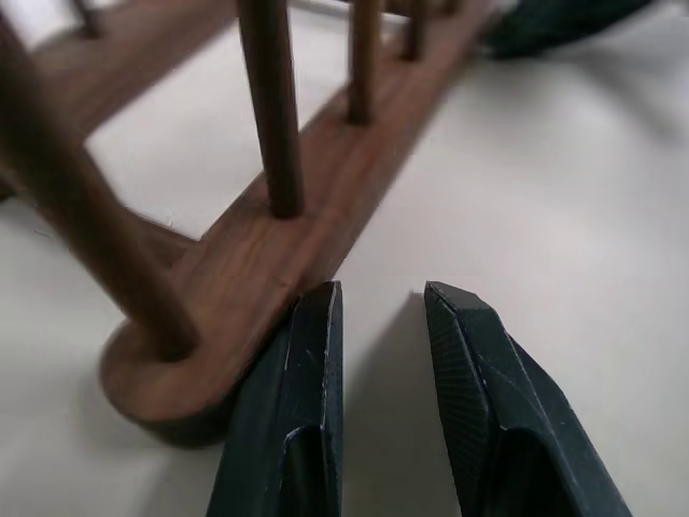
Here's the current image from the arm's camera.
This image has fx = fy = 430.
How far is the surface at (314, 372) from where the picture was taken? Approx. 6.5 centimeters.
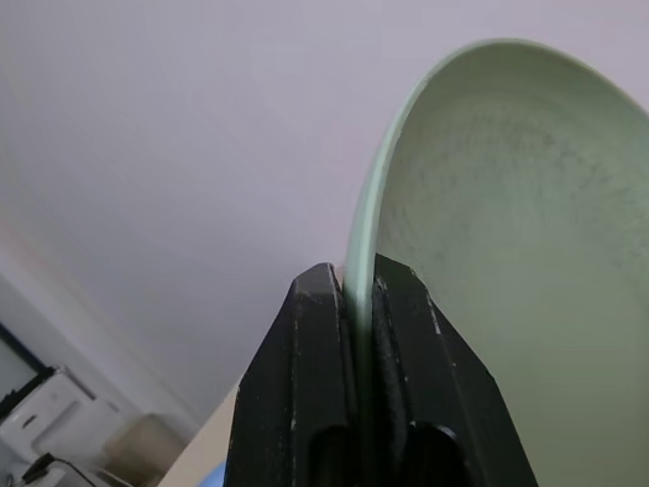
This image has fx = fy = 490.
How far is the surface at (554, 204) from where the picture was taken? Approx. 17.4 centimeters.
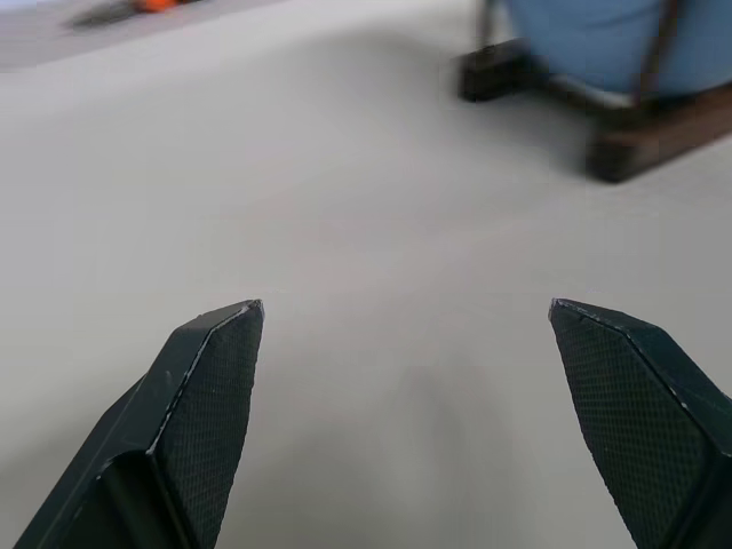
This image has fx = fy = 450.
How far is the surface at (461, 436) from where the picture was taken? Approx. 11.4 centimeters.
